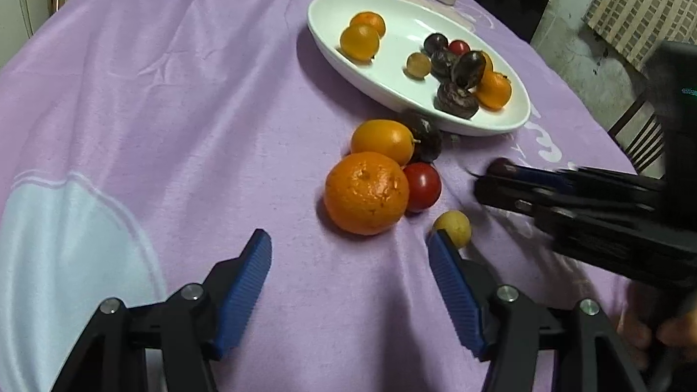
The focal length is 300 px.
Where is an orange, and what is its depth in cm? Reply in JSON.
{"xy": [366, 190], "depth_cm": 14.6}
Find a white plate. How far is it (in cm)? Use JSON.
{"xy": [401, 27], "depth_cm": 36.3}
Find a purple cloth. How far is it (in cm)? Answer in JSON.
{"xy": [189, 97], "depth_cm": 19.4}
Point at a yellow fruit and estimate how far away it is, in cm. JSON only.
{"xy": [453, 221], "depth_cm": 16.3}
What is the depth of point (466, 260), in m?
0.094
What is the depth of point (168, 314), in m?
0.062
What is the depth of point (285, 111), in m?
0.209
